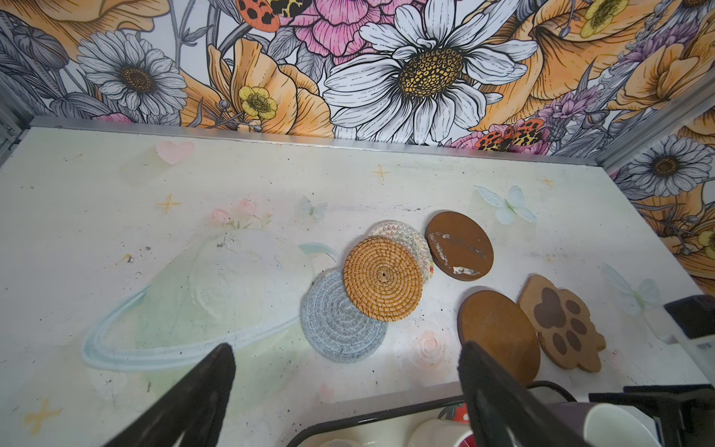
Measure how far the spot at (x=575, y=114) and the spot at (x=616, y=213) are from each other.
[A] 4.4cm [B] 46.5cm [C] 21.2cm [D] 9.7cm
C
Of the spot at (x=155, y=296) and the spot at (x=158, y=29), which sits deeper in the scene?
[A] the spot at (x=155, y=296) [B] the spot at (x=158, y=29)
B
The spot at (x=429, y=114): more than 23cm from the lens or not?
[A] No [B] Yes
B
From this vantage point, how far off is the spot at (x=68, y=189)?
[A] 60.4cm [B] 32.7cm
B
For the spot at (x=524, y=19) and the spot at (x=616, y=213), which is farther from the camera?
[A] the spot at (x=616, y=213) [B] the spot at (x=524, y=19)
A
How far does the camera sit from the spot at (x=575, y=114)?
[A] 53.0cm [B] 114.8cm
A
need distance the spot at (x=429, y=114) to the spot at (x=155, y=296)
[A] 50.0cm [B] 30.5cm [C] 18.5cm
A
